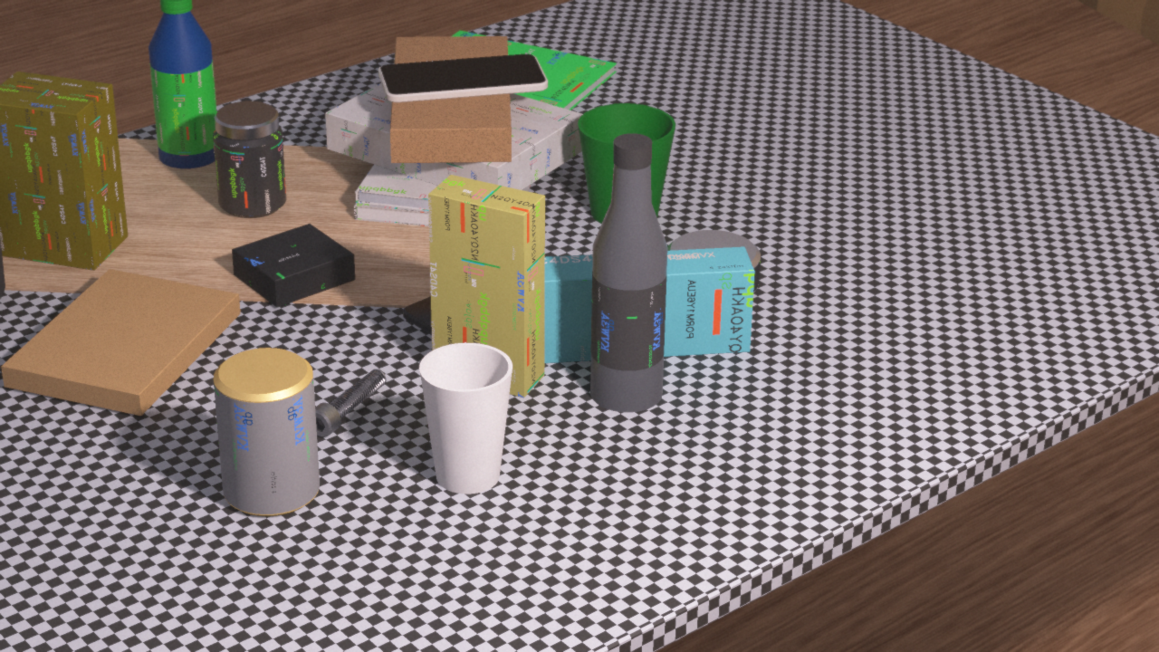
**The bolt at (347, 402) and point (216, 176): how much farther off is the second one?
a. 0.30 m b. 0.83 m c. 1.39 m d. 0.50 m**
a

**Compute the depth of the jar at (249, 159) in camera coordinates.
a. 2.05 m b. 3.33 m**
a

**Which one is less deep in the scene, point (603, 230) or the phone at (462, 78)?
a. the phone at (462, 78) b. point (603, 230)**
b

